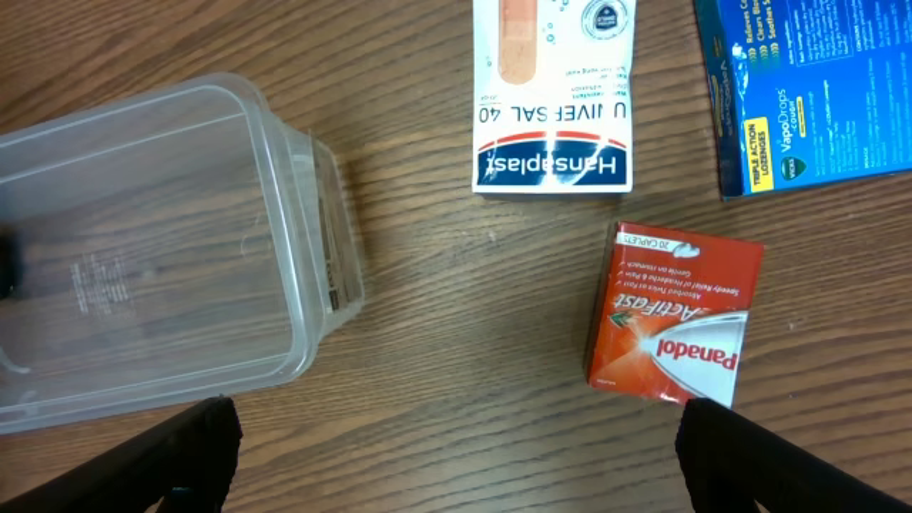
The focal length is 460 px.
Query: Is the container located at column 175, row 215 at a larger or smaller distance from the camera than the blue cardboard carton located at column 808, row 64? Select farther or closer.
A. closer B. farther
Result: B. farther
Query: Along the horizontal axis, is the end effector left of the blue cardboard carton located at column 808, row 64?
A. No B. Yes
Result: B. Yes
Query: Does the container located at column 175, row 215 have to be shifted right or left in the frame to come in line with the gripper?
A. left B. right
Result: B. right
